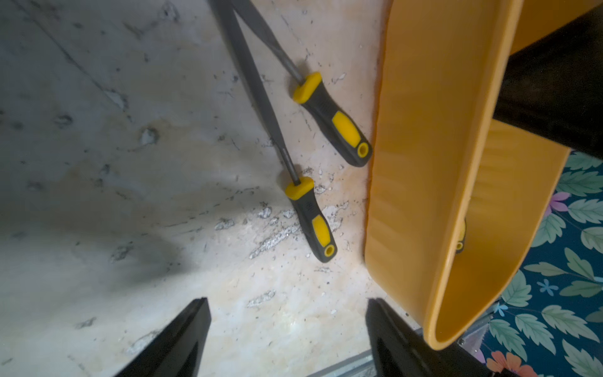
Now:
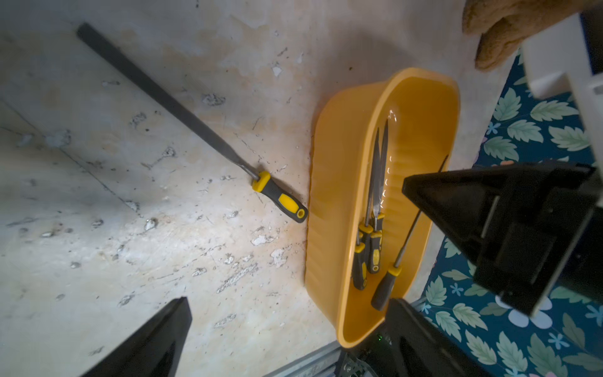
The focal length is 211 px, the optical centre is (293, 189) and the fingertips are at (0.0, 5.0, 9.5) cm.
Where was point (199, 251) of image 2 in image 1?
[223, 192]
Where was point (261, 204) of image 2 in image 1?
[309, 132]
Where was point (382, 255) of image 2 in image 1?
[468, 229]
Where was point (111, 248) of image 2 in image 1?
[90, 167]
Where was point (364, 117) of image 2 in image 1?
out of view
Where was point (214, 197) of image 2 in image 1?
[241, 108]
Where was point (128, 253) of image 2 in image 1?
[118, 180]
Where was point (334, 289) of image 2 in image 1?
[422, 263]
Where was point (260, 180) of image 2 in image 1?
[306, 83]
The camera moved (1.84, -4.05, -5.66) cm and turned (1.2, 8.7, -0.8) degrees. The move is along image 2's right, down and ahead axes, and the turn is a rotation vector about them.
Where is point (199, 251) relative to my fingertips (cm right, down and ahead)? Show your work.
Same point in image 1: (223, 192)
Lens distortion: small, but non-square pixels can throw off triangulation
Depth by eye ≈ 15.8 cm
Right of the camera ≈ -7.0 cm
Down from the camera ≈ 4.3 cm
Offset = (right, down, depth) − fingertips = (-7.0, 4.3, 15.8) − (0.0, 5.0, 9.5) = (-7.0, -0.7, 6.3) cm
Would closing now pinch that exact spot? no
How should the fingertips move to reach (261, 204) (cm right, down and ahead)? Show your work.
Same point in image 1: (309, 132)
Lens distortion: small
Without the rotation = (309, 132) rotated by (-1.2, -8.7, 0.8) degrees = (278, 137)
Shift in y = 137 − 204 = -67 px
Pixels from centre = 137 − 189 = -52 px
Depth = (focal length × move down − pixels from centre × move ahead) / shift = (211 × (-4.05) − (-52) × (-5.66)) / (-67) = (-854.55 − 294.32) / (-67) = -1148.87 / (-67) = 17.1 cm
Right of the camera = (x − centre x) × depth / focal length = (261 − 293) × 17.1 / 211 = -2.6 cm
Down from the camera = (y − centre y) × depth / focal length = (204 − 189) × 17.1 / 211 = 1.2 cm
Offset = (right, down, depth) − fingertips = (-2.6, 1.2, 17.1) − (0.0, 5.0, 9.5) = (-2.6, -3.8, 7.6) cm
Would closing now pinch that exact spot? no
